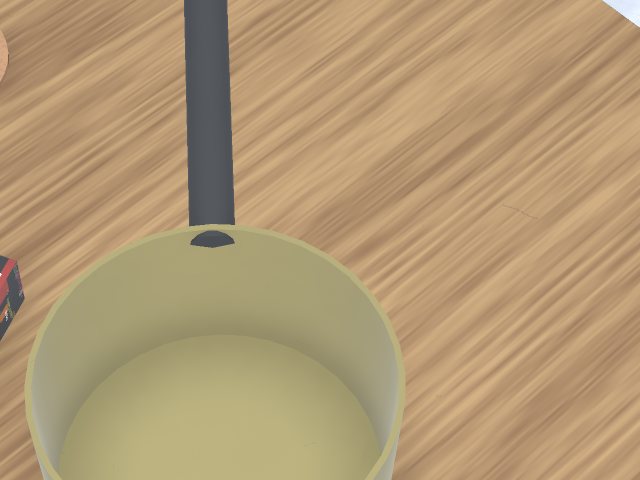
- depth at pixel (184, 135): 100 cm
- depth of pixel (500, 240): 96 cm
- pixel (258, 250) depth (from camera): 86 cm
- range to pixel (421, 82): 102 cm
